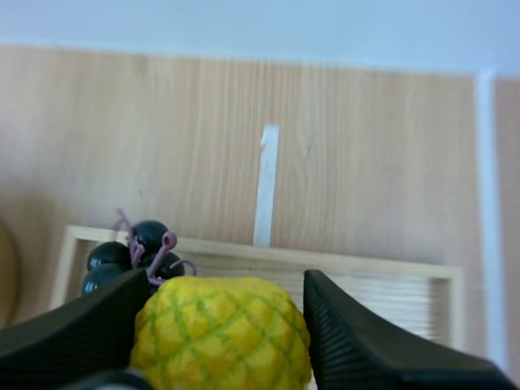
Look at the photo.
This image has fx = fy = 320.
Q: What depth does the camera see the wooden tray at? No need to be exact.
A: 210 mm.
